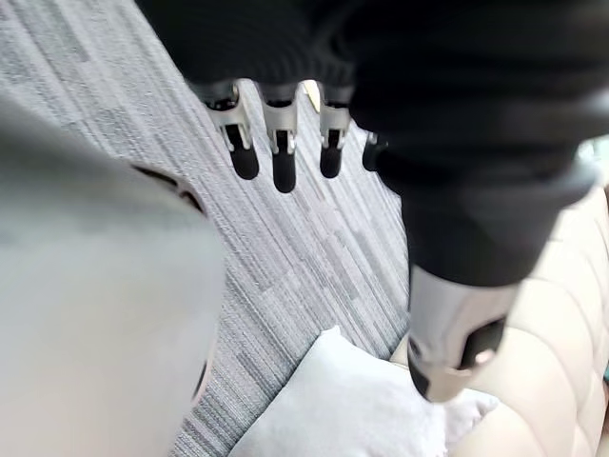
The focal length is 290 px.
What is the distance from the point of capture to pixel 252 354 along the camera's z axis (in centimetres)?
63.6

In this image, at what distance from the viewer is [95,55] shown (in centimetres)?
50.8

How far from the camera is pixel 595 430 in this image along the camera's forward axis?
81.8 centimetres

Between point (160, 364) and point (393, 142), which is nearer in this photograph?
point (393, 142)

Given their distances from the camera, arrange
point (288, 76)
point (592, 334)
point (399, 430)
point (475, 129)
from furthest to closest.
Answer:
point (592, 334)
point (399, 430)
point (288, 76)
point (475, 129)

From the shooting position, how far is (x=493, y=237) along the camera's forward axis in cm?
6.0

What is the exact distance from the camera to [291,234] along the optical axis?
2.363ft

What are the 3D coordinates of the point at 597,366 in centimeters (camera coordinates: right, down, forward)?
(84.0, 38.3, 84.2)

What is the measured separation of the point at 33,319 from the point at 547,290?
988mm

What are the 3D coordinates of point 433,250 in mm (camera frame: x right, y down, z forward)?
(29, 3, 69)

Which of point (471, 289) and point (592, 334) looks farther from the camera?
point (592, 334)

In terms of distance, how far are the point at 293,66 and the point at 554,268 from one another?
3.368 feet

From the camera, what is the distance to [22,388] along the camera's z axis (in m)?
0.082

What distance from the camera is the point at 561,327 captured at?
0.713 meters

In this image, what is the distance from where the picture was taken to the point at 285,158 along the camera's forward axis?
164 mm

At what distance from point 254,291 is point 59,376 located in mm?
570

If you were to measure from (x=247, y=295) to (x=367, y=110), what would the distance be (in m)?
0.618

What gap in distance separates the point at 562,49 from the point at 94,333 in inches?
5.52

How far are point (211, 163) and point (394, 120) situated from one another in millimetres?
615

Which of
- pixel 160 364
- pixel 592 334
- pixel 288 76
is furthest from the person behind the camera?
pixel 592 334

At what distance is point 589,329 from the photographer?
31.44 inches

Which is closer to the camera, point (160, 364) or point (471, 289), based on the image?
point (471, 289)

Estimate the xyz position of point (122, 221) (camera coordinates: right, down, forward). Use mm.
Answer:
(-76, -6, 116)
